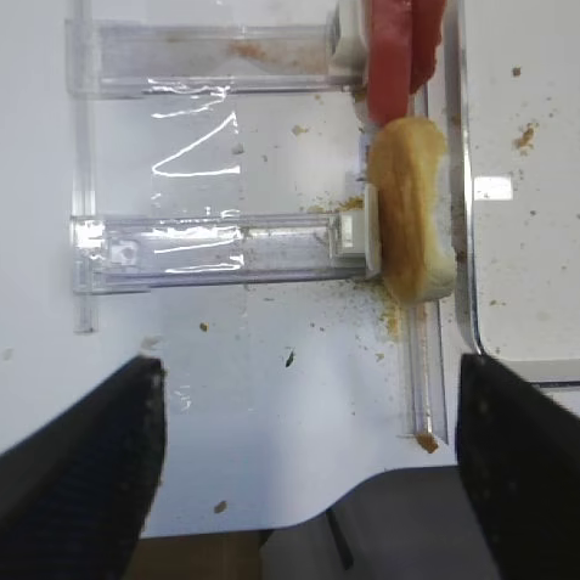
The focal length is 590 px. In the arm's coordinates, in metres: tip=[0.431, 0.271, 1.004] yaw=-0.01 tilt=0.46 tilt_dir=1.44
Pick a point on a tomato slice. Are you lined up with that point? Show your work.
Tomato slice: pixel (392, 20)
Where the gripper would land: (284, 343)
Gap right in the image ≈ 0.045 m
Gap up in the image ≈ 0.141 m
Image right, in the arm's axes = (cos(yaw), sin(yaw)) = (cos(-0.01), sin(-0.01)) = (1.000, -0.010)
Image up, in the arm's axes = (-sin(yaw), cos(yaw)) = (0.010, 1.000)
Move = gap right * image right + gap up * image up = 0.045 * (1.000, -0.010) + 0.141 * (0.010, 1.000) = (0.046, 0.141) m
Target = tip + move = (0.431, 0.271) + (0.046, 0.141) = (0.477, 0.412) m
Length of the move = sqrt(0.046^2 + 0.141^2) = 0.148 m
Lined up (within 0.02 m)? 0.148 >= 0.02, so no
